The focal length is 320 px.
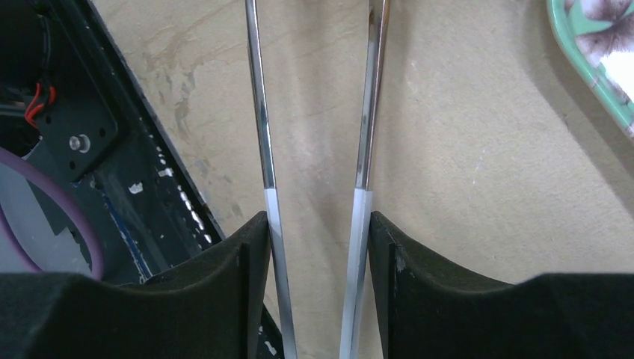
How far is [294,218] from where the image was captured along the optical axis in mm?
186

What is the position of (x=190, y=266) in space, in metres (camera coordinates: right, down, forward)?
(-0.035, 0.022, 0.085)

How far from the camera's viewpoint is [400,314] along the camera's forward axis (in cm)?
8.8

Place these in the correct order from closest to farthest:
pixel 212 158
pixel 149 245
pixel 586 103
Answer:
1. pixel 586 103
2. pixel 212 158
3. pixel 149 245

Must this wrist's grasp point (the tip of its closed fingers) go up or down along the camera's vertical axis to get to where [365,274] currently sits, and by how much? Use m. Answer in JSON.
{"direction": "down", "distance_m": 0.033}

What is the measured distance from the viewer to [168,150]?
0.714ft

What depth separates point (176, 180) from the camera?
0.211 metres

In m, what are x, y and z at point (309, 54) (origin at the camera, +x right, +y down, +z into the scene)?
(-0.007, -0.070, 0.173)

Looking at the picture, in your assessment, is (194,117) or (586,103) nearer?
(586,103)

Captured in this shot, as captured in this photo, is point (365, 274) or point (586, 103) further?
point (365, 274)

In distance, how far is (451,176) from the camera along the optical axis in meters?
0.154

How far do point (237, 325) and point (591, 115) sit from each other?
15.7cm

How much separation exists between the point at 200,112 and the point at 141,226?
0.093 metres

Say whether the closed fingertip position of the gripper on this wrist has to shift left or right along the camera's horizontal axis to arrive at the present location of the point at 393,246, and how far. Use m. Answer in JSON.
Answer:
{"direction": "right", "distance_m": 0.023}

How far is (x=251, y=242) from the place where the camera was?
0.350 feet

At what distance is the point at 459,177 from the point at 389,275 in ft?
0.247

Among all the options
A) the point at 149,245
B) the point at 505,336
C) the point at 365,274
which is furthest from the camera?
the point at 149,245

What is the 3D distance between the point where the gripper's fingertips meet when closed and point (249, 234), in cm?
4.5

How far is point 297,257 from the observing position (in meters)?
0.188

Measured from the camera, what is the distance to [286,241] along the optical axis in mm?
189

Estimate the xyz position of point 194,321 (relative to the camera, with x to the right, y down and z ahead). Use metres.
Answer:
(-0.024, 0.026, 0.060)

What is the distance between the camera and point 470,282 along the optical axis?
0.071 m

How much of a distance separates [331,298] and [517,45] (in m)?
0.155

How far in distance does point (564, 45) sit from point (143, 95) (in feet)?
0.773

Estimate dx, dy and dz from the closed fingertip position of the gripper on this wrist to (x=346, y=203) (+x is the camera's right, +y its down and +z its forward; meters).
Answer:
(0.014, -0.005, 0.024)

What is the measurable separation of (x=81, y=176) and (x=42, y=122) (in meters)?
0.052
